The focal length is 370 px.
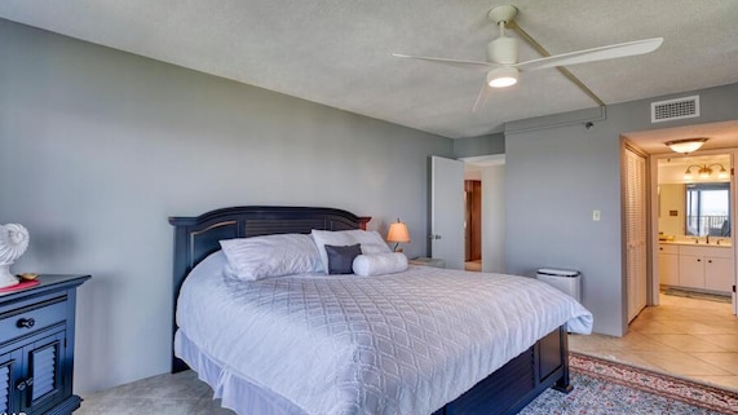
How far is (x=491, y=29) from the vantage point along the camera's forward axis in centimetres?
234

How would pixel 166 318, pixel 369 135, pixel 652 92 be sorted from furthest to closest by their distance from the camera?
pixel 369 135 > pixel 652 92 > pixel 166 318

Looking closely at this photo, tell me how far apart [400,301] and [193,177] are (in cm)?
205

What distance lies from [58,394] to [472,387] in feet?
7.47

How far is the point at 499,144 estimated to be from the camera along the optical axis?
535cm

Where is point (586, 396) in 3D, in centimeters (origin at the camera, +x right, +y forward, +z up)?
(147, 262, -129)

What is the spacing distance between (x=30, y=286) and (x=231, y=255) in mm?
1099

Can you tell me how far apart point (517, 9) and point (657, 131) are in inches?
104

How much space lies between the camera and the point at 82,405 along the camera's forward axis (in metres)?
2.30

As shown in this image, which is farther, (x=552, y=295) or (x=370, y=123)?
(x=370, y=123)

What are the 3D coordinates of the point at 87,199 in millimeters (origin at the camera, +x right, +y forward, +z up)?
(-1927, 2460, 53)

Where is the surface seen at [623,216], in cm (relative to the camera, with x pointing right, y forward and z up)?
(263, 400, -9)

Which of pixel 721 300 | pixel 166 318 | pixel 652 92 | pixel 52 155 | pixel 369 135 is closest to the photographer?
pixel 52 155

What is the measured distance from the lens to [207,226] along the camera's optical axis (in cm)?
295

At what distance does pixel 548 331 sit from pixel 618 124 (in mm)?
2658

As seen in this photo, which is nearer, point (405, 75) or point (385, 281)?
point (385, 281)

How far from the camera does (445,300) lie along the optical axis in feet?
6.57

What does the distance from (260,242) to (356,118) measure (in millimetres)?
2137

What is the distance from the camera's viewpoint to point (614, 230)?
3940 mm

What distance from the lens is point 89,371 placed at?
8.07 ft

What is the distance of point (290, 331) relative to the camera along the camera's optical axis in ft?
5.30

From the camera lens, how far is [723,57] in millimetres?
2815

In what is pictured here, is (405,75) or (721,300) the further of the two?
(721,300)
